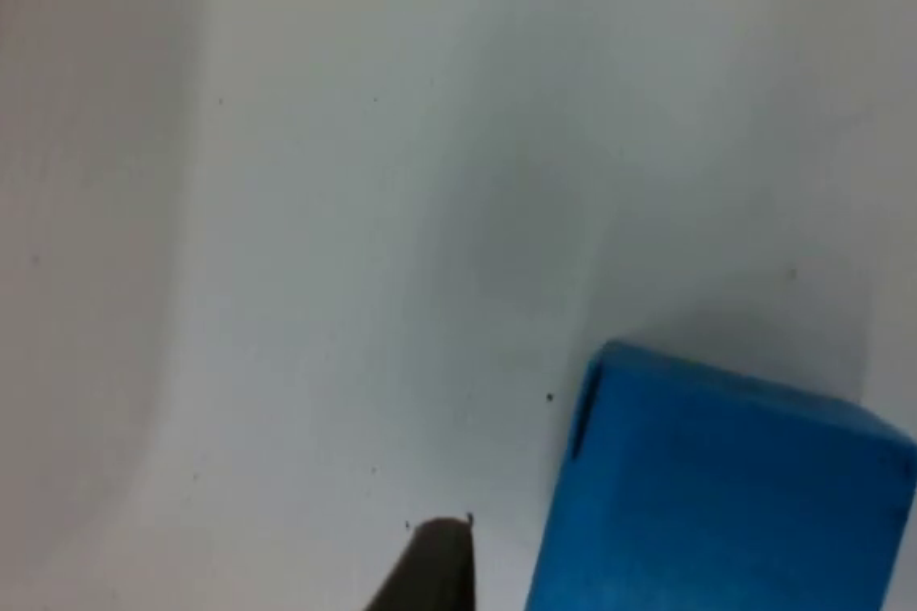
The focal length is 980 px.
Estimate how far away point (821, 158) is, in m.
0.190
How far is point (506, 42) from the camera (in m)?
0.198
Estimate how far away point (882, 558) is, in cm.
14.2
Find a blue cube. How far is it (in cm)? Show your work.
Location: (729, 516)
Endpoints: (553, 503), (885, 590)
Apparent size = √((885 - 553)² + (590 - 503)²) = 343 px
True size ≈ 4.9 cm
Distance = focal length · true size / apparent size = 980 · 4.9 / 343 = 14.0 cm
